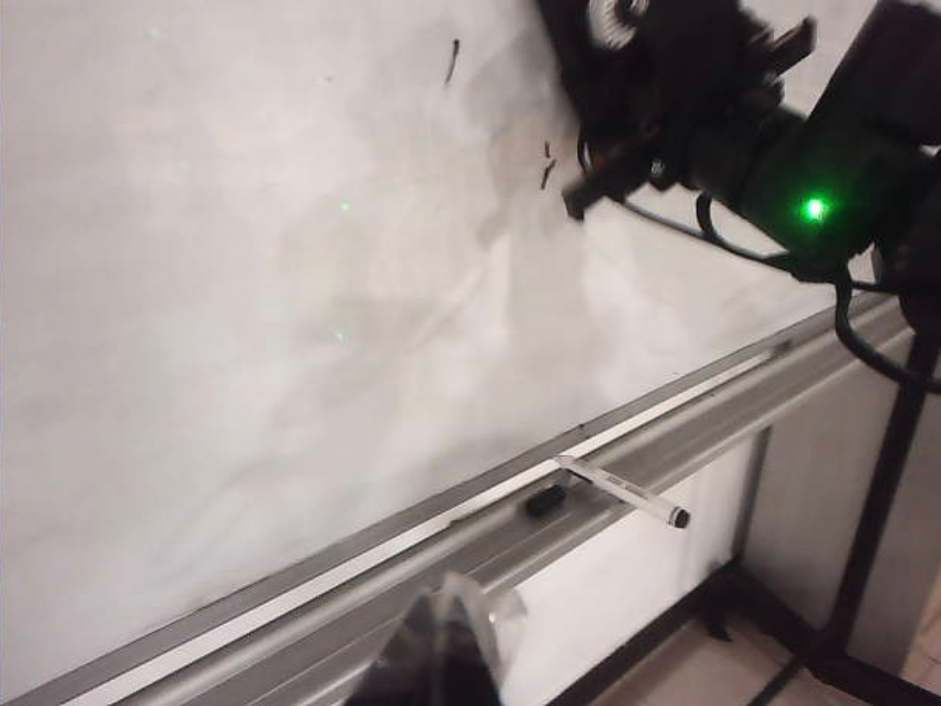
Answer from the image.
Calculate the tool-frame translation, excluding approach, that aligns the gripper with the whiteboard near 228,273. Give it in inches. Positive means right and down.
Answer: (-5.0, 2.4)
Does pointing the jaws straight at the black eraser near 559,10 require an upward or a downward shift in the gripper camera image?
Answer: up
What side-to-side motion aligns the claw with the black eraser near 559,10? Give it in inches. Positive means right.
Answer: 1.5
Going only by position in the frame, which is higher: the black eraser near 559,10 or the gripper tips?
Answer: the black eraser near 559,10
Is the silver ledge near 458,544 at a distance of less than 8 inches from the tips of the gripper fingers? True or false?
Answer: false
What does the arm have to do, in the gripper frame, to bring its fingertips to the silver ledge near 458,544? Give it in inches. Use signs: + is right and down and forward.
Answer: (-1.0, 12.3, 12.7)
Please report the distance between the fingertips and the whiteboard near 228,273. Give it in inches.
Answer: 11.4
